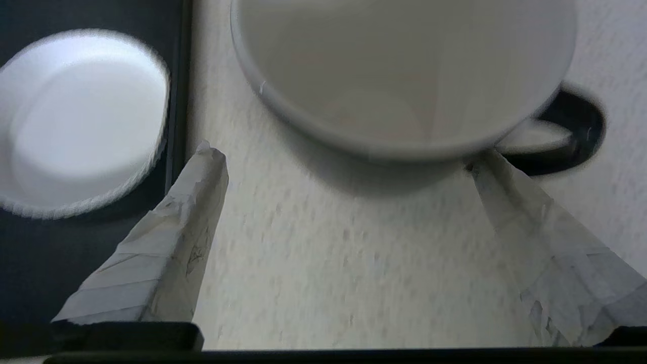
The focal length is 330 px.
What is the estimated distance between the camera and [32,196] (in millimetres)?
151

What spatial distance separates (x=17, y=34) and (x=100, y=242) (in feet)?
0.451

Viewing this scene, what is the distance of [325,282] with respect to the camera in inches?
5.56

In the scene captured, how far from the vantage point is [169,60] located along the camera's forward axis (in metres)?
0.170

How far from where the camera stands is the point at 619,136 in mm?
153

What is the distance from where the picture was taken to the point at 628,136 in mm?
153

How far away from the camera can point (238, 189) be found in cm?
15.2

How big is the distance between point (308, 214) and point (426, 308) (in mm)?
67

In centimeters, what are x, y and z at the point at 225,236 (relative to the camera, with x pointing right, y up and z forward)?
(-4.6, -2.4, 14.8)

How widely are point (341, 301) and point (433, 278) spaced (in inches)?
1.73

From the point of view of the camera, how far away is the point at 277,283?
0.466 feet

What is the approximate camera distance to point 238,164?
15.6 centimetres

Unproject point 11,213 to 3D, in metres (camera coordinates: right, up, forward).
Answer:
(-0.152, -0.014, 0.156)

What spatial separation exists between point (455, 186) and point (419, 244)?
0.105 ft

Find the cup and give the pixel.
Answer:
(404, 76)
